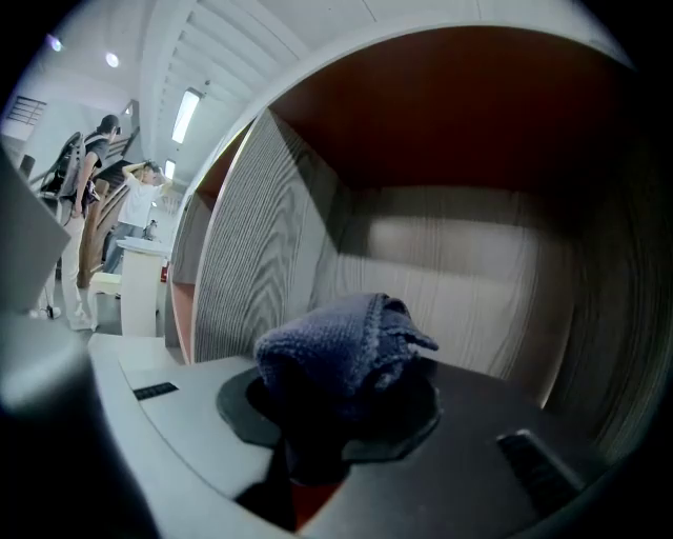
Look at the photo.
How far away from the viewer does point [387, 230] sit? (Unit: centimeters)
16.3
Locate a blue cloth and estimate the distance from the camera (centimeters). If something is missing from the image, reply "absent".
[343, 348], 5.2 cm
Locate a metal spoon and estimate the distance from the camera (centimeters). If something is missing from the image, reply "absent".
absent
